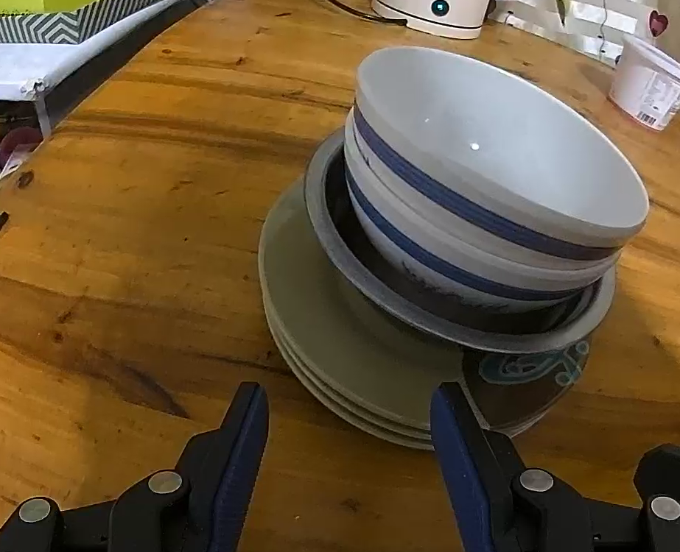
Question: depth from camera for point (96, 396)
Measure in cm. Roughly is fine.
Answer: 16

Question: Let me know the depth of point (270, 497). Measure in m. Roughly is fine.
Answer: 0.15

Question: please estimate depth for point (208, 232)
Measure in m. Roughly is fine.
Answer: 0.22

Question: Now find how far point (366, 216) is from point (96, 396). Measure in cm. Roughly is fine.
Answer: 13

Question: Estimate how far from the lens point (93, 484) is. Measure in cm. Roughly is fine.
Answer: 14

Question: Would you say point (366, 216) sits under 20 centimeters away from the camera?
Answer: Yep

